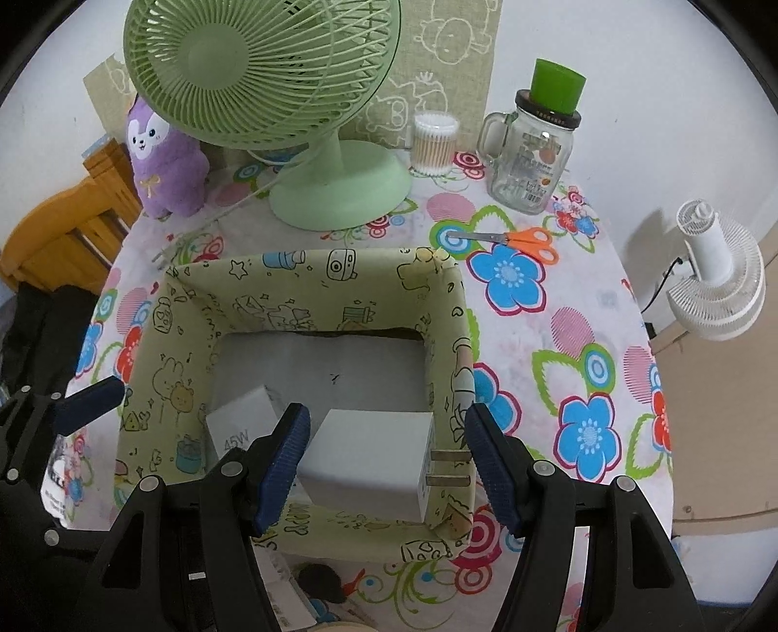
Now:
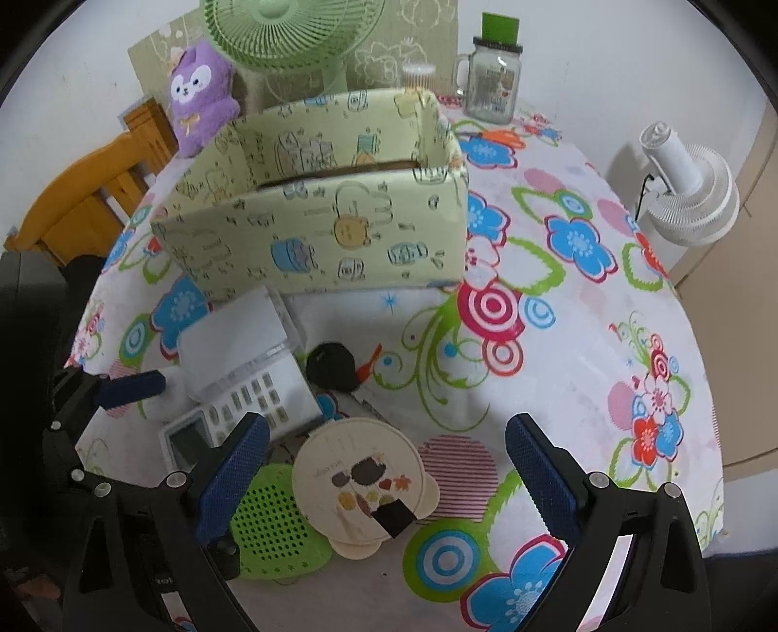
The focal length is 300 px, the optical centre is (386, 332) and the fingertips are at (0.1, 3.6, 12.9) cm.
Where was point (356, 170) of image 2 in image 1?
[342, 334]
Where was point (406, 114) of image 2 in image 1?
[413, 287]
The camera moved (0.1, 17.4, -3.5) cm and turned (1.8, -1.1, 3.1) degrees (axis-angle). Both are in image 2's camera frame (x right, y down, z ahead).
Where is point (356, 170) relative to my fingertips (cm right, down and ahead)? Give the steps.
Match in image 1: (342, 334)
Lens distortion: too large to triangulate
Depth by eye ≈ 27.4 cm
Right of the camera ≈ -3.1 cm
Down from the camera ≈ -16.6 cm
Offset = (right, down, depth) − fingertips = (-3.1, -16.6, 27.4) − (0.1, 3.6, 12.9) = (-3.2, -20.2, 14.5) cm
Is that point where the fingertips would close? no
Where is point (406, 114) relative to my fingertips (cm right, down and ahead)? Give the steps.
Match in image 1: (413, 287)
Lens distortion: too large to triangulate
Depth by eye ≈ 21.7 cm
Right of the camera ≈ 1.8 cm
Down from the camera ≈ -19.6 cm
Offset = (right, down, depth) − fingertips = (1.8, -19.6, 21.7) − (0.1, 3.6, 12.9) = (1.7, -23.2, 8.8) cm
Is that point where the fingertips would close? no
